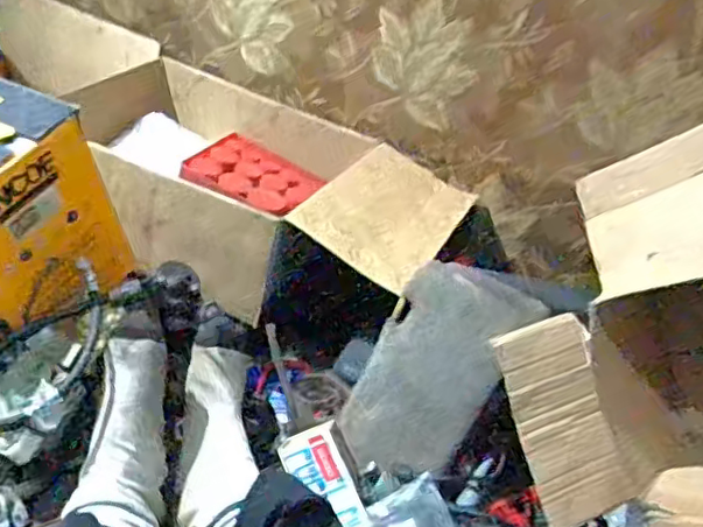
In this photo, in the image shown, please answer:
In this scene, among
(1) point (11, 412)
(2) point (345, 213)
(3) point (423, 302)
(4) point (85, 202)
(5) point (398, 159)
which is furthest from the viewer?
(5) point (398, 159)

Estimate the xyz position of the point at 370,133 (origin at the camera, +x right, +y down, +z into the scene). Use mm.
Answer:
(24, -200, 1098)

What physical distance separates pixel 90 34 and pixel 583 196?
869 mm

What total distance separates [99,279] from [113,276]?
0.074 feet

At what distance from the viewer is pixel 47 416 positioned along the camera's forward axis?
0.640 m

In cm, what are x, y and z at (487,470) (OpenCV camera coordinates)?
(14.7, 23.0, 78.2)

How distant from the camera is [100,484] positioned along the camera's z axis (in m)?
0.654

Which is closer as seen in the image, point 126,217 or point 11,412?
point 11,412

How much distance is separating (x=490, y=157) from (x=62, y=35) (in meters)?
0.789

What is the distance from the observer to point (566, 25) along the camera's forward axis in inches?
36.73

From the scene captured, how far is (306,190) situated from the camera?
1.075m

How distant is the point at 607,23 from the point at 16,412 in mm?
812

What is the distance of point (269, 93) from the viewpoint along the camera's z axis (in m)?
1.119

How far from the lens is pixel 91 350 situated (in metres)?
0.670

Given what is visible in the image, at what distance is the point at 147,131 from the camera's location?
3.454 ft

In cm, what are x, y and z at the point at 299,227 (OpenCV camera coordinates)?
(-6.4, -4.1, 80.8)

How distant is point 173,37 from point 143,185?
449 mm

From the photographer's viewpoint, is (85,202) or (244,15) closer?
(85,202)

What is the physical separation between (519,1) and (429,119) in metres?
0.192

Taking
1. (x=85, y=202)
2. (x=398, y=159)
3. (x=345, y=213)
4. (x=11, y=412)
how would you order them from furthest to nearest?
(x=398, y=159) → (x=345, y=213) → (x=85, y=202) → (x=11, y=412)

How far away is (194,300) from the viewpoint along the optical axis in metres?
0.837

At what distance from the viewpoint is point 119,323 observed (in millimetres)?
707

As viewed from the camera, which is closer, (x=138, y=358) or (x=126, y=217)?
(x=138, y=358)
